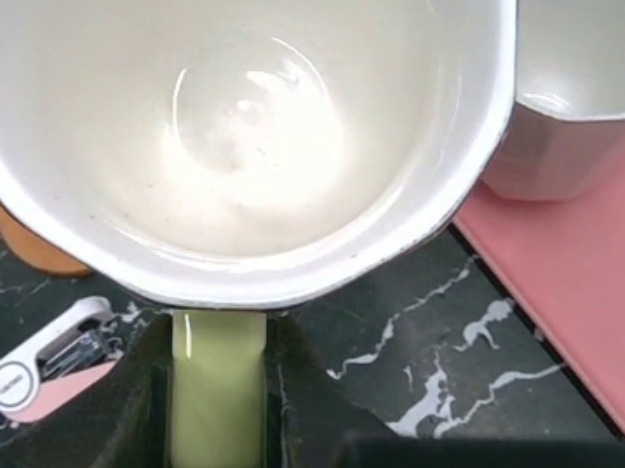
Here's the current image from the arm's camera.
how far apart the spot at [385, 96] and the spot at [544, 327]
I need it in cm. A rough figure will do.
25
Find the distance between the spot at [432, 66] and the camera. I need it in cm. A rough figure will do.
11
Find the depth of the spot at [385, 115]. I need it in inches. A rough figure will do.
5
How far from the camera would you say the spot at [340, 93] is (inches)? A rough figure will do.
5
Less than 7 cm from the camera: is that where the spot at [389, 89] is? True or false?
False.
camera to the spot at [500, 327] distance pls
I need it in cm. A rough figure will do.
35
